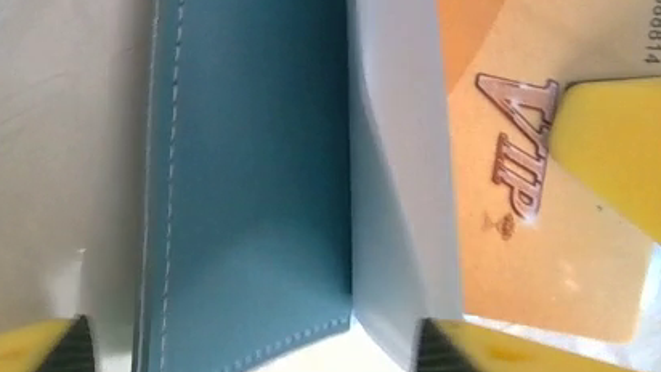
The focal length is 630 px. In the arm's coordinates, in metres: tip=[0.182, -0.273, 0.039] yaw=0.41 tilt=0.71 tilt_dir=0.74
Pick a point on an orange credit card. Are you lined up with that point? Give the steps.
Orange credit card: pixel (549, 130)
Where the gripper would land if lowered vertically: (192, 308)
Offset right in the picture ≈ 0.068 m
Offset up in the picture ≈ 0.024 m
Picture right, in the arm's axes = (cos(yaw), sin(yaw)) = (cos(0.41), sin(0.41)) = (0.917, 0.399)
Picture up, in the arm's axes = (-sin(yaw), cos(yaw)) = (-0.399, 0.917)
Move = offset right × picture right + offset up × picture up = 0.068 × (0.917, 0.399) + 0.024 × (-0.399, 0.917) = (0.053, 0.049) m
Target = tip + move = (0.182, -0.273) + (0.053, 0.049) = (0.235, -0.224) m
Length of the move = √(0.053² + 0.049²) = 0.072 m
Lined up (within 0.02 m)? 0.072 ≥ 0.02, so no
